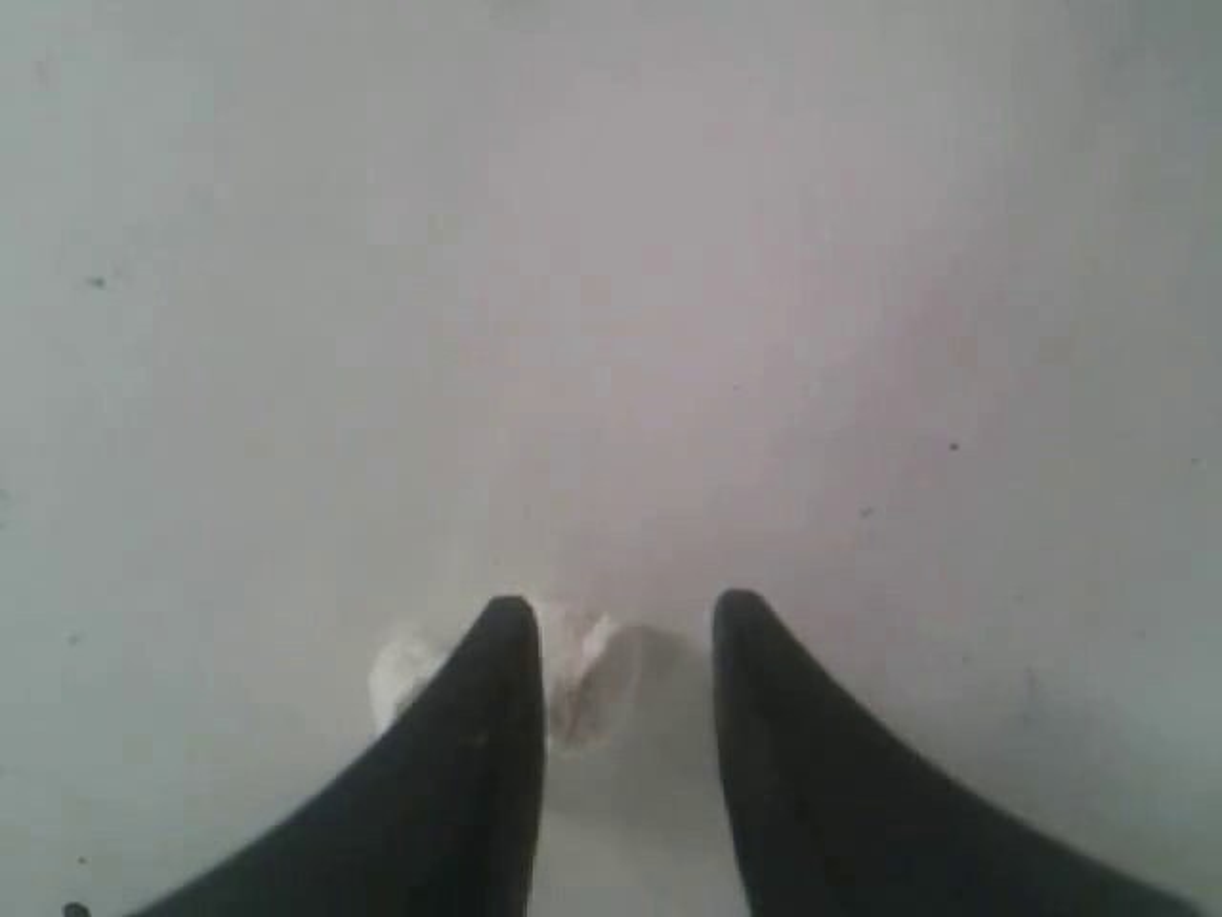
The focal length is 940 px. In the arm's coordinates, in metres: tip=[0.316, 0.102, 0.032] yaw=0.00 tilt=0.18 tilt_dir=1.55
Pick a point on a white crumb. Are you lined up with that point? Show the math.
White crumb: pixel (583, 673)
Spot straight below the gripper: (616, 620)
Error right in the image: about -0.005 m
Error up in the image: about -0.008 m
Image right, in the arm's axes = (cos(yaw), sin(yaw)) = (cos(0.00), sin(0.00)) = (1.000, 0.000)
Image up, in the arm's axes = (-sin(yaw), cos(yaw)) = (0.000, 1.000)
Move = error right * image right + error up * image up = -0.005 * (1.000, 0.000) + (-0.008) * (0.000, 1.000) = (-0.005, -0.008) m
Target = tip + move = (0.316, 0.102) + (-0.005, -0.008) = (0.311, 0.094) m
Distance to move = sqrt((-0.005)^2 + (-0.008)^2) = 0.009 m
Lined up (within 0.02 m)? 0.009 < 0.02, so yes
